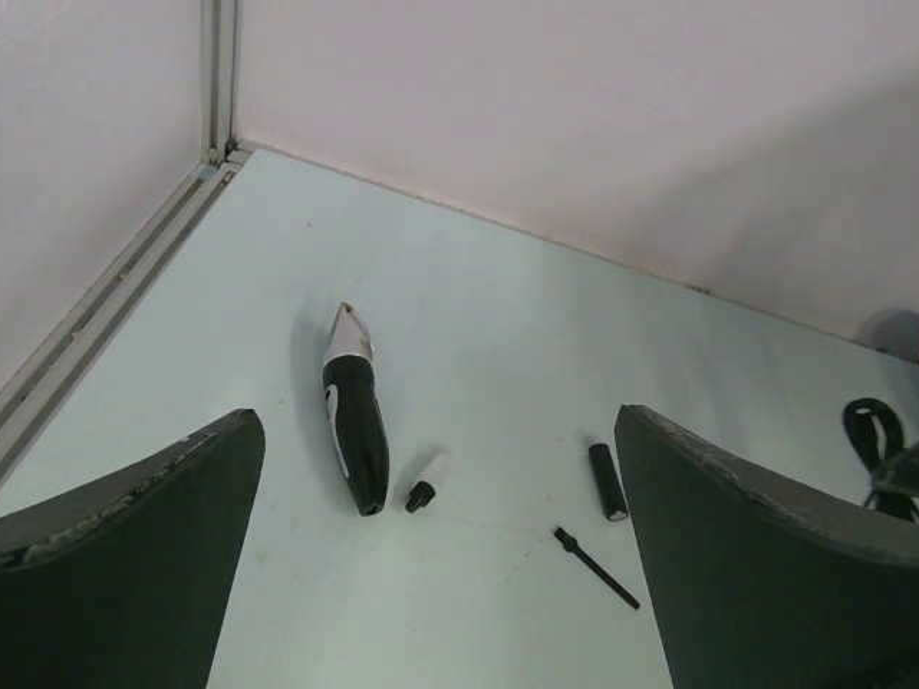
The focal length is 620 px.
Please report the left/right offset of the trimmer at (353, 416) from the gripper. Give it in centimetres. Answer in JSON. Use signs: + is right.
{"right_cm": -6}
What advance is still needed to bring the fingertips level with the trimmer at (353, 416) in centimetres? Answer in JSON.
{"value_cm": 17}
